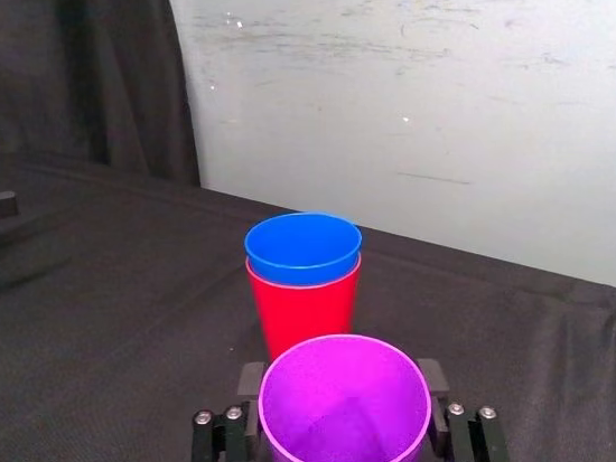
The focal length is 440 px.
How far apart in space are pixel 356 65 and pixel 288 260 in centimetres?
51.3

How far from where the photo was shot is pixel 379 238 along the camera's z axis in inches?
17.08

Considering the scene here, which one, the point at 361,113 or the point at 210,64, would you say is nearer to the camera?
the point at 361,113

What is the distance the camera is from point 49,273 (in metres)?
0.396

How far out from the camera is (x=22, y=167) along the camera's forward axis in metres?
0.682

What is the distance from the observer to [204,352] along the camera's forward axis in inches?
11.69

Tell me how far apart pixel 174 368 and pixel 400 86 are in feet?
1.790

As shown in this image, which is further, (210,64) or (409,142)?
(210,64)

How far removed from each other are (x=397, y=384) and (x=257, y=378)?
0.056 m

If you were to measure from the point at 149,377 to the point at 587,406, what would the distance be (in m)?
0.262

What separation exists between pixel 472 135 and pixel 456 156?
38 mm

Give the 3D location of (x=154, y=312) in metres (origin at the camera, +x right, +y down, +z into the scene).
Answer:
(-0.119, 0.063, 0.339)

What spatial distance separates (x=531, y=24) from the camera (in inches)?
21.79

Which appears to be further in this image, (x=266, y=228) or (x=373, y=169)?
(x=373, y=169)

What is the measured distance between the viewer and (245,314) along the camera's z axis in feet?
1.093

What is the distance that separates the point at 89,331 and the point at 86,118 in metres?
0.612

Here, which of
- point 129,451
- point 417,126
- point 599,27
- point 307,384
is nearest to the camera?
point 307,384

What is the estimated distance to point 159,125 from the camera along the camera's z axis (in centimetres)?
85.9

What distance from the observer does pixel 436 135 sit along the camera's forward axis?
671 millimetres

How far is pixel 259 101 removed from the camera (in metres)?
0.823

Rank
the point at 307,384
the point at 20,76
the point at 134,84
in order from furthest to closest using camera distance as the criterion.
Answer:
1. the point at 134,84
2. the point at 20,76
3. the point at 307,384

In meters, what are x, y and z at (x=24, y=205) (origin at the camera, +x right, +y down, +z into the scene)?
(-0.350, -0.032, 0.544)

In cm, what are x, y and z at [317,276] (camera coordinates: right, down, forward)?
(0.5, 2.3, 22.2)
